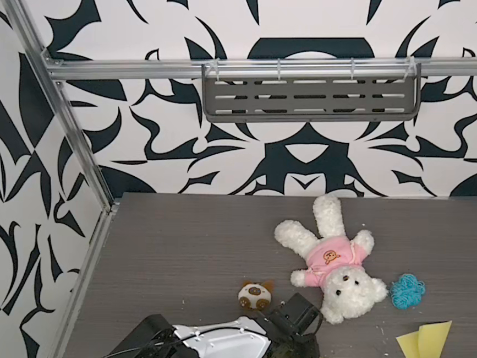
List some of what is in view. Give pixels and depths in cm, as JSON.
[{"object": "teal yarn bundle", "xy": [407, 293], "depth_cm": 100.0}, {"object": "grey perforated metal shelf", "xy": [277, 91], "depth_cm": 95.5}]
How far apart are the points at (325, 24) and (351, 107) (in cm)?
20.8
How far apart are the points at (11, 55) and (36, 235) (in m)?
0.38
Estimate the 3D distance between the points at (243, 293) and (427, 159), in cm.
63.6
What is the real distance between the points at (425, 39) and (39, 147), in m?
0.89
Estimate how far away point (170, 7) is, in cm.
85.0
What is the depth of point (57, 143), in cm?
103.0
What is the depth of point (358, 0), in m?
0.85
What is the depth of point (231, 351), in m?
0.57
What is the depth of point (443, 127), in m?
1.10
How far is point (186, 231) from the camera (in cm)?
121.4
